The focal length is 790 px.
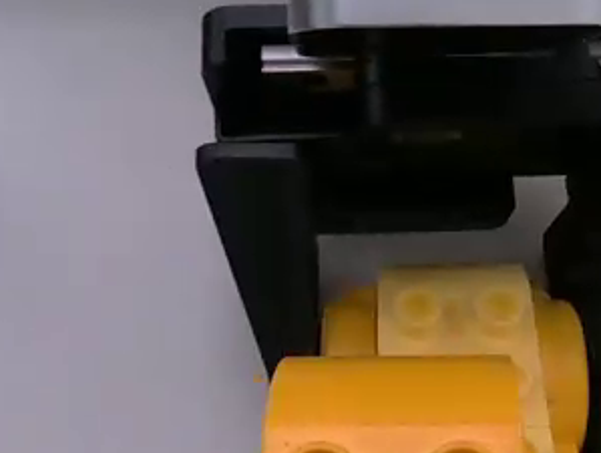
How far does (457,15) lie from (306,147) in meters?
0.055

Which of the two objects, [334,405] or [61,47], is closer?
[334,405]

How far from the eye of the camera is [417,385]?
0.100 m

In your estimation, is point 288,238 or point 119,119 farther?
point 119,119

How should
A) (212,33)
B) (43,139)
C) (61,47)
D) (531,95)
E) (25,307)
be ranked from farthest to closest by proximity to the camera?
(61,47), (43,139), (25,307), (212,33), (531,95)

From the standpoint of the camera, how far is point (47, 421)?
0.193 meters

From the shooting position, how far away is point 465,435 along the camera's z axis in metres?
0.093

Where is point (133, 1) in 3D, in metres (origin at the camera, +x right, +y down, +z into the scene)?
(-0.062, -0.085, 0.317)

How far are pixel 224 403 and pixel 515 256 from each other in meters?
0.088

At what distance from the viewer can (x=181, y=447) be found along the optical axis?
184 millimetres

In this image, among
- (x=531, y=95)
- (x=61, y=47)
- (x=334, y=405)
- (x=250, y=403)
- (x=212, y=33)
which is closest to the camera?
(x=334, y=405)

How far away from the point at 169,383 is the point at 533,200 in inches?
4.52

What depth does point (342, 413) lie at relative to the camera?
0.318ft

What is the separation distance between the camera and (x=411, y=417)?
3.75 inches

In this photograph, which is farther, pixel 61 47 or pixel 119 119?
pixel 61 47

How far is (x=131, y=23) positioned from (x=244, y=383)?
0.547 ft

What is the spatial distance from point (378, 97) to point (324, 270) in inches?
3.21

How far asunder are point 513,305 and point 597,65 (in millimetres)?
54

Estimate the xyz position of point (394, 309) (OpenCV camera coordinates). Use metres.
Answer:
(0.017, 0.015, 0.140)

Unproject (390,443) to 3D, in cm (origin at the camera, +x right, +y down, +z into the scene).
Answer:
(1.1, 2.6, 9.3)

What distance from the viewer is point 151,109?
10.67 inches

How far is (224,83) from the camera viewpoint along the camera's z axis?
0.529ft

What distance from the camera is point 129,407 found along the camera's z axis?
0.193 metres
